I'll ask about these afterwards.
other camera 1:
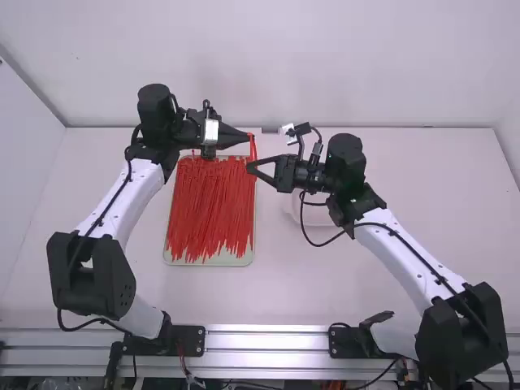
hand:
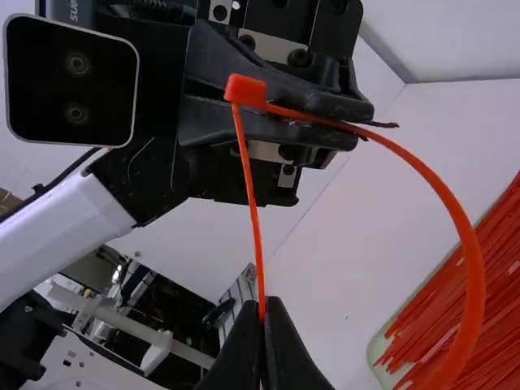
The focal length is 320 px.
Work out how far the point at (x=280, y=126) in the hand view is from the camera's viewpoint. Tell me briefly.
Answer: Maybe 74 millimetres.
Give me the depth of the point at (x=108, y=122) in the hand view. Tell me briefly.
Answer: Close to 126 millimetres.
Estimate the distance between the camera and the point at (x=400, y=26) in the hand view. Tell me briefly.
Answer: Around 668 millimetres.
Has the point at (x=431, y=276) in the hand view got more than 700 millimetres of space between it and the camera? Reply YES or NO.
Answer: NO
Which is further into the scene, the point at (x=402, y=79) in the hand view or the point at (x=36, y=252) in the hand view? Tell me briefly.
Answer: I think the point at (x=402, y=79) in the hand view.
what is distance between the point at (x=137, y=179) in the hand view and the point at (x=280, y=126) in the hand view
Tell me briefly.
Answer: Estimated: 164 millimetres.
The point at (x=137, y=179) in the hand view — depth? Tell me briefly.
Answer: I'd estimate 213 millimetres.
